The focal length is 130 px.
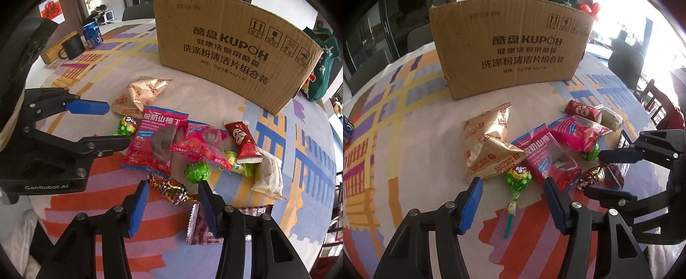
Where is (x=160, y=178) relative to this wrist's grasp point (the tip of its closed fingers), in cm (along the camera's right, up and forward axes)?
(-1.5, 0.3, 0.9)

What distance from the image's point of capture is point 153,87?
0.151 meters

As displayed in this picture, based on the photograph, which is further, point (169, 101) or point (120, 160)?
point (169, 101)

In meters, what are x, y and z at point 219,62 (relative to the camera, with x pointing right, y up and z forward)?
(0.065, 0.120, 0.151)

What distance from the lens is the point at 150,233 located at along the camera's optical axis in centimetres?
11.5

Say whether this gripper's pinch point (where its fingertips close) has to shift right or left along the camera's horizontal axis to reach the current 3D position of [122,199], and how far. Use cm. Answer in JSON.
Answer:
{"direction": "left", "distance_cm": 5.7}

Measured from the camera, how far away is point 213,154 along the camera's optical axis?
108 mm

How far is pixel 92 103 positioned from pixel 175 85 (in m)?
0.127

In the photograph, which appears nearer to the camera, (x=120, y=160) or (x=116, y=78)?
(x=120, y=160)

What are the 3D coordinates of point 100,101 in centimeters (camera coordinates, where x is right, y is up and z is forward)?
(-9.0, 5.7, 14.0)

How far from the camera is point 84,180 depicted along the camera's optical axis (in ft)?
0.226

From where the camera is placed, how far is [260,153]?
0.401 feet

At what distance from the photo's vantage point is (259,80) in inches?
5.31

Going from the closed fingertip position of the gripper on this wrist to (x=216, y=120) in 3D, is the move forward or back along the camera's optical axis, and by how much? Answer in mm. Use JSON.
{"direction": "forward", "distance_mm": 36}

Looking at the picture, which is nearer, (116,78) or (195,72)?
(195,72)

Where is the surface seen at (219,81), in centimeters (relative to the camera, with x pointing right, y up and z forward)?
(7.3, 10.5, 18.2)

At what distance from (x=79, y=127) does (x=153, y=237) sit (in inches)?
7.37

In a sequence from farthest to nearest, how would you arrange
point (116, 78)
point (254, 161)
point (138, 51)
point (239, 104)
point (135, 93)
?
point (138, 51), point (116, 78), point (239, 104), point (135, 93), point (254, 161)

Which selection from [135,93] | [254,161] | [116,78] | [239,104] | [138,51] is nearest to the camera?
[254,161]

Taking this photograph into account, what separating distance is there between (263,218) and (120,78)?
0.918 ft

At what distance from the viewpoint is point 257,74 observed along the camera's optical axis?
0.424 feet

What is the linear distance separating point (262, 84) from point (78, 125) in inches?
11.20

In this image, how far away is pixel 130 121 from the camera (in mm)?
144

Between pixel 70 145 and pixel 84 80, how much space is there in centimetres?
25.2

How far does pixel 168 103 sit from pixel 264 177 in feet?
0.501

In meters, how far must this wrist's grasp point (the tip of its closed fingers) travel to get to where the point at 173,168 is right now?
0.019

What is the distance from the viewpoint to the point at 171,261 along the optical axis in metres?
0.101
